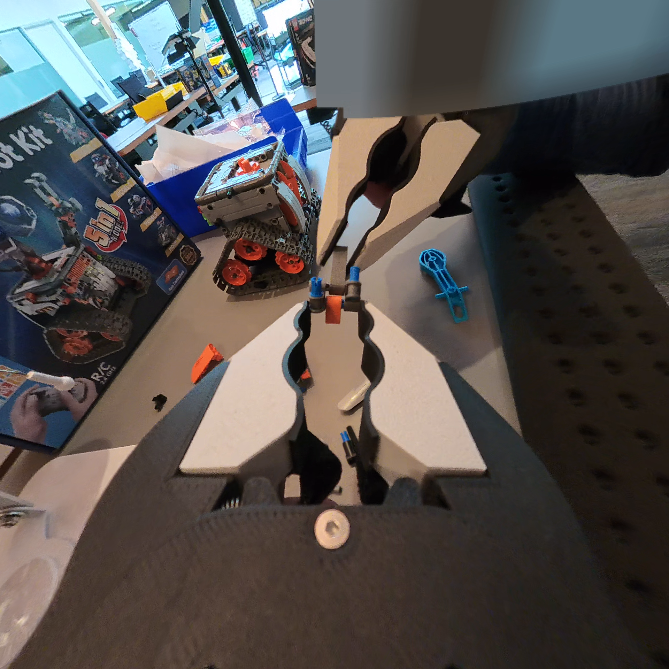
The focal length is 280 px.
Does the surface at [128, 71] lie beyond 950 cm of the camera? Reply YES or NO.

NO

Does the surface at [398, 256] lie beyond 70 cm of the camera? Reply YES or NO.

NO

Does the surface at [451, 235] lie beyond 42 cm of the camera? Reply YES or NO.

NO

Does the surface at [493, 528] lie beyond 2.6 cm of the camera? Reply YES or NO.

YES

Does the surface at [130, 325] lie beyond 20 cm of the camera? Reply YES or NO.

YES

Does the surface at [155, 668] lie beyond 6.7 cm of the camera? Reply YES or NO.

NO

